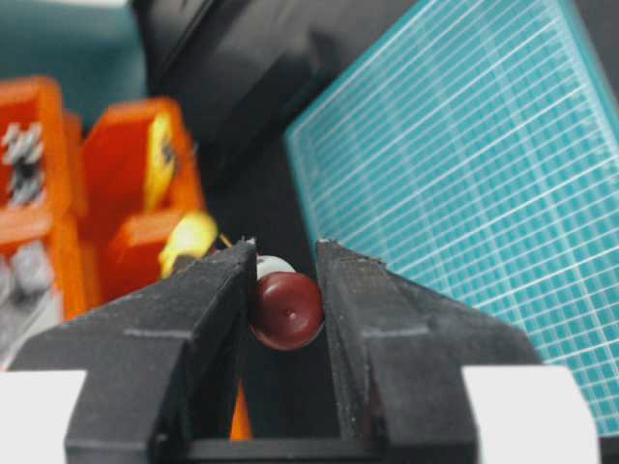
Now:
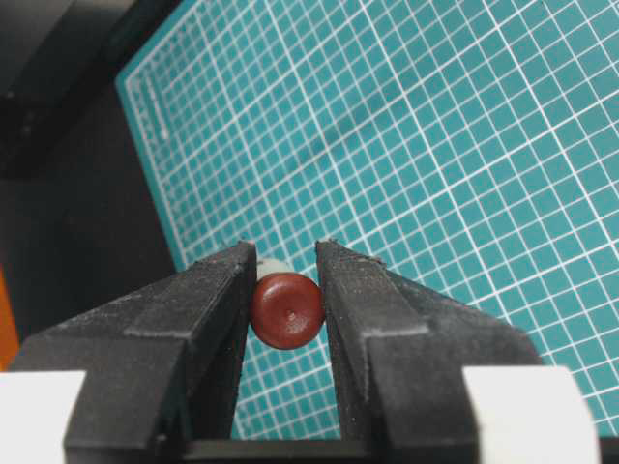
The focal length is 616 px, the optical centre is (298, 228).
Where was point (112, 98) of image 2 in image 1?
[282, 144]
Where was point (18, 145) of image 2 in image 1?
[216, 171]
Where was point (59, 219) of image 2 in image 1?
[240, 225]
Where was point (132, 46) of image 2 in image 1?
[298, 110]
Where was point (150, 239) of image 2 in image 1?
[301, 243]
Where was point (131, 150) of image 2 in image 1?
[292, 181]
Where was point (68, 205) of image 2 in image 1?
[247, 215]
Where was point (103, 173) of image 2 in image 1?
[273, 195]
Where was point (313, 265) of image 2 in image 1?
[405, 268]
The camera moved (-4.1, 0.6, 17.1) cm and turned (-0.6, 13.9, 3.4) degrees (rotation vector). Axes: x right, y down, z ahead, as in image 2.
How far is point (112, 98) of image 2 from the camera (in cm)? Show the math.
Match in image 1: (282, 144)
Lens distortion: small
Corrected for the turn = (282, 144) rotated by (0.6, -13.9, -3.4) degrees = (123, 140)
Parallax in y = 140 - 98 = 42 px
Pixels from centre = 140 - 228 = -88 px
Depth = (focal length * move down - pixels from centre * move ahead) / parallax = (616 * 0.6 - (-88) * 17.1) / 42 = (369.6 - (-1504.8)) / 42 = 1874.4 / 42 = 44.6 cm
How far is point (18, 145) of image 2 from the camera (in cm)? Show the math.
Match in image 1: (216, 171)
Lens distortion: small
Corrected for the turn = (216, 171) rotated by (0.6, -13.9, -3.4) degrees = (52, 170)
Parallax in x = 52 - 18 = 34 px
Pixels from centre = 52 - 298 = -246 px
Depth = (focal length * move right - pixels from centre * move ahead) / parallax = (616 * (-4.1) - (-246) * 17.1) / 34 = (-2525.6 - (-4206.6)) / 34 = 1681 / 34 = 49.4 cm
